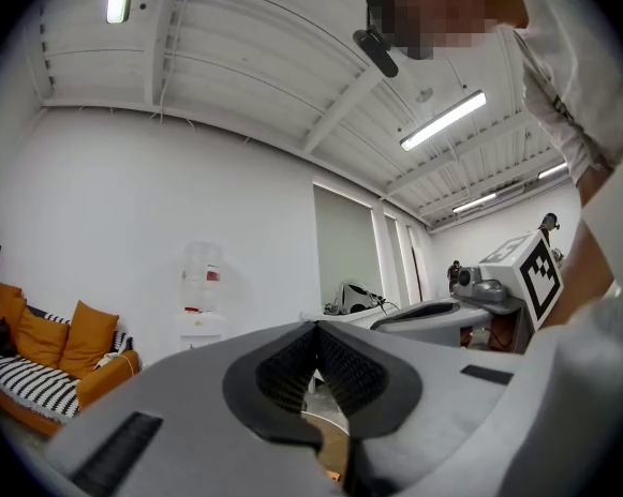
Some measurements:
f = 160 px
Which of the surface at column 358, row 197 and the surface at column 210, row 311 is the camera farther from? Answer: The surface at column 358, row 197 is the more distant one.
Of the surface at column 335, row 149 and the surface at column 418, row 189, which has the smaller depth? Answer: The surface at column 335, row 149 is closer to the camera.
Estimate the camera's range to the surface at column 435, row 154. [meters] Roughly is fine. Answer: The camera is 2.1 m from the surface at column 435, row 154.
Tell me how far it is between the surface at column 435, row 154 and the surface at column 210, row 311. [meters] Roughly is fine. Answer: Roughly 3.7 m in a straight line.
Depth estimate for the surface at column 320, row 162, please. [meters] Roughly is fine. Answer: The depth is 2.1 m.
